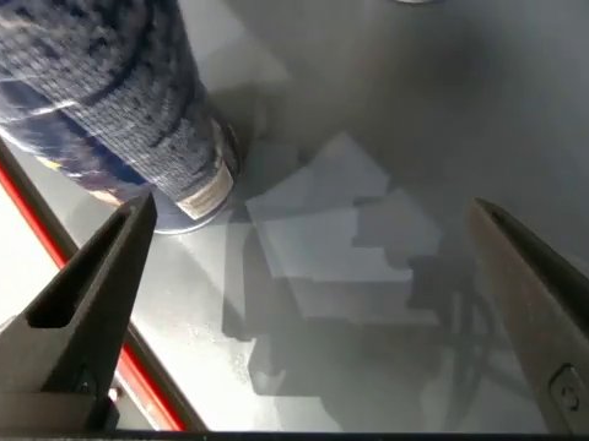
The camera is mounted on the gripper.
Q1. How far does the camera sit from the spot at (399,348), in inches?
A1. 7.3 in.

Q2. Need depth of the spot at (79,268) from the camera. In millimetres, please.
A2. 86 mm.

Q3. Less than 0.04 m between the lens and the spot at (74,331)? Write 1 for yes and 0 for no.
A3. 0

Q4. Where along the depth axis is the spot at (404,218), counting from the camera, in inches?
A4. 7.9 in.

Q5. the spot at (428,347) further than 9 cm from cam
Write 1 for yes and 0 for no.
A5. 1

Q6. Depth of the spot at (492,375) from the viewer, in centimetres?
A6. 18.4 cm.

